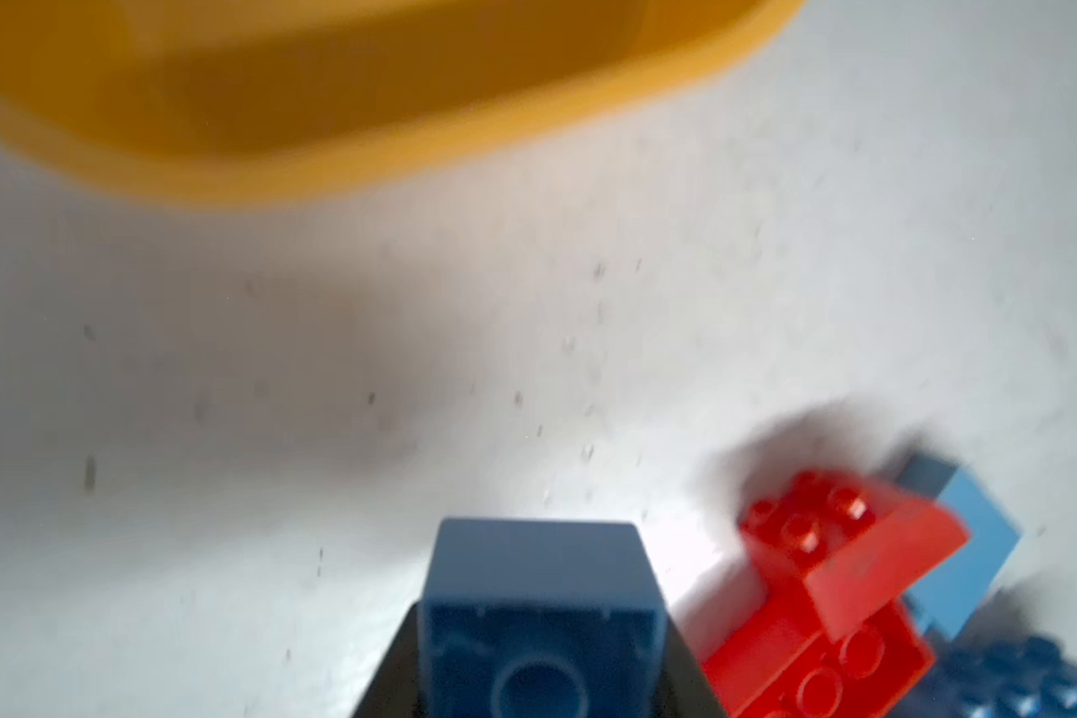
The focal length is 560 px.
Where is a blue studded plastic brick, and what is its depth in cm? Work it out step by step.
Location: (544, 620)
Endpoints: (420, 667), (661, 667)
Span in pixels = 661 - 420 = 241 px
Real span ≈ 2.9 cm
Distance from the camera = focal length × real span / span in pixels = 560 × 2.9 / 241 = 6.7 cm
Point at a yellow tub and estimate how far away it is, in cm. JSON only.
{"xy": [223, 11], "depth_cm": 13.9}
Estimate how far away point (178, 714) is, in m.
0.14
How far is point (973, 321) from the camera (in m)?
0.19
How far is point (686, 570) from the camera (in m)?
0.17
